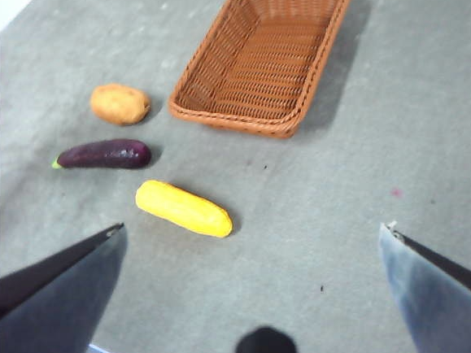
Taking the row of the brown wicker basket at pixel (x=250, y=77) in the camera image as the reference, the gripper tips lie below it.
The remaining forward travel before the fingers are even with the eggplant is 351 mm.
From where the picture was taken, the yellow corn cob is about 424 mm away.
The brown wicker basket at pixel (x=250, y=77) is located 442 mm from the end effector's fingertips.
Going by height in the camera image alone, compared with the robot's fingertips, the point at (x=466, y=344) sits lower.
